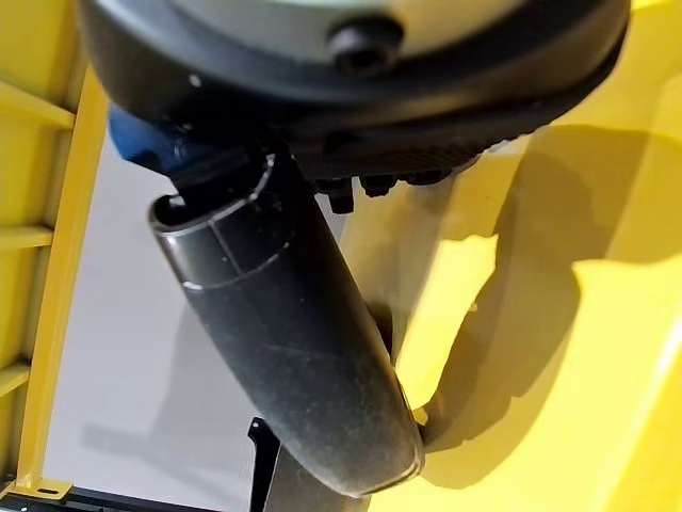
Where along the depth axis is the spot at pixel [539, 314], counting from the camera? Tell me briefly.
From the lens, the spot at pixel [539, 314] is about 10.1 cm away.

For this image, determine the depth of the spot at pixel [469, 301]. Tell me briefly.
From the viewpoint of this photo, the spot at pixel [469, 301] is 12.5 cm away.

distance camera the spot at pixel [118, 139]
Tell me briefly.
The z-distance from the camera to the spot at pixel [118, 139] is 5.4 cm.

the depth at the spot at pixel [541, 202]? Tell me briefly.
From the viewpoint of this photo, the spot at pixel [541, 202] is 11.1 cm away.

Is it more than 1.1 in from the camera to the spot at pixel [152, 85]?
Yes

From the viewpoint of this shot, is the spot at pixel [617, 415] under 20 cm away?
Yes

